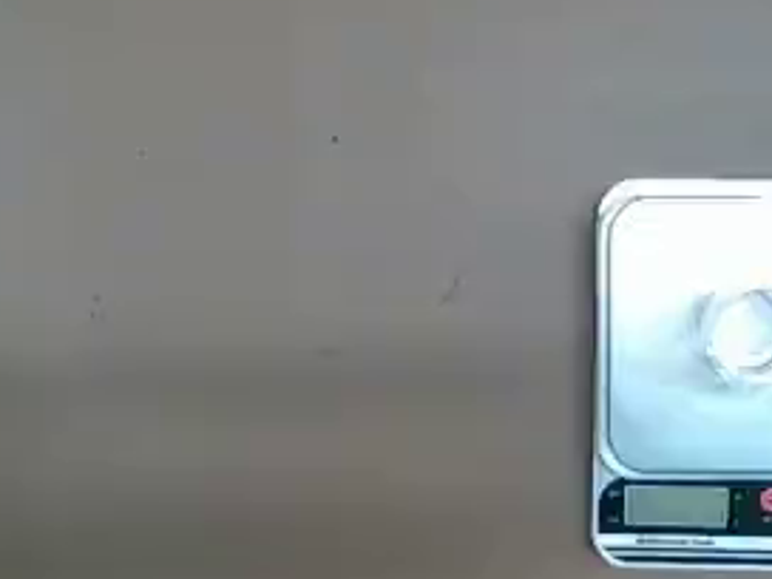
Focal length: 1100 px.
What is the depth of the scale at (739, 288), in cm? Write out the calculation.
True size ≈ 20.1 cm
Edge pixels: (737, 569), (742, 183)
Apparent size = sqrt((742 - 737)^2 + (569 - 183)^2) = 386 px
Distance = focal length * true size / apparent size = 1100 * 20.1 / 386 = 57.3 cm
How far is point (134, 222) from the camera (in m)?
0.586
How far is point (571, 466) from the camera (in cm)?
59.5
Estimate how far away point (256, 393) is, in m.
0.596
